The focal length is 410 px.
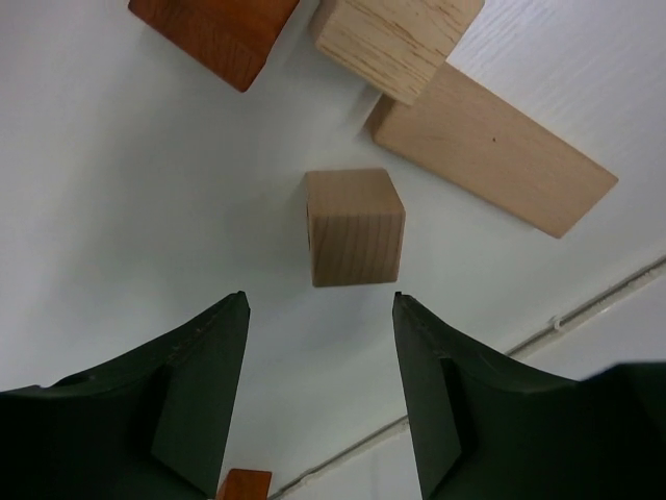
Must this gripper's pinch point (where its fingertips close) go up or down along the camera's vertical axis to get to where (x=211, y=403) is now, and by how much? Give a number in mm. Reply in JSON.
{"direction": "down", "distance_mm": 21}

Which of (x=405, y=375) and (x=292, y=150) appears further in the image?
(x=292, y=150)

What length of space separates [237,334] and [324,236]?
43 millimetres

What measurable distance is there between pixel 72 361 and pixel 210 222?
0.353ft

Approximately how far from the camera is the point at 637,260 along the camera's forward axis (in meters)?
0.19

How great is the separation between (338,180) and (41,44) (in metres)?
0.09

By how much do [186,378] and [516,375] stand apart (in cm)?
6.6

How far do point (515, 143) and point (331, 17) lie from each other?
7.4 cm

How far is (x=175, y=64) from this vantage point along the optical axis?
120 mm

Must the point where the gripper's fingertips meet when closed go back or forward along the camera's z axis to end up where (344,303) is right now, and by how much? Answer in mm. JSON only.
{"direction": "forward", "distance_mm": 39}

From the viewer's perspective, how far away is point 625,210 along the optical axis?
0.567 ft

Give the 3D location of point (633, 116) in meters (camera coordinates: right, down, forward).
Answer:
(0.107, -0.049, 0.146)

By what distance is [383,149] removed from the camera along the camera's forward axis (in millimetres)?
144

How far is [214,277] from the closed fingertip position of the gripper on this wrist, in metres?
0.05

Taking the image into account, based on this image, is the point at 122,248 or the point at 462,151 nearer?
the point at 462,151

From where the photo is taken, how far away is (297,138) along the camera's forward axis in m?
0.14

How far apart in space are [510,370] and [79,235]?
15.2 cm

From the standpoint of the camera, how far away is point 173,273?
0.547 feet

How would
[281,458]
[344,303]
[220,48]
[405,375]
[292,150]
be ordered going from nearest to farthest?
1. [220,48]
2. [405,375]
3. [292,150]
4. [344,303]
5. [281,458]

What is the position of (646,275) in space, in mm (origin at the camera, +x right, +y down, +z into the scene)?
(151, 12, 197)

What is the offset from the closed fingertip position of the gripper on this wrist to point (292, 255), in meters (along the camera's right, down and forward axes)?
(-0.011, -0.016, 0.019)

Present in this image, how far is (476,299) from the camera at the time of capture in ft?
0.64

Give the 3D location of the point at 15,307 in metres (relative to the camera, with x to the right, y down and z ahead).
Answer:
(-0.135, 0.024, 0.169)

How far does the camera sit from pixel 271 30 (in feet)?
0.34

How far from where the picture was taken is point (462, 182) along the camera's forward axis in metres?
0.14

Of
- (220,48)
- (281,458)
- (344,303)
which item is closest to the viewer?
(220,48)

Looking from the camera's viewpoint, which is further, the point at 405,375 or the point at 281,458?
the point at 281,458
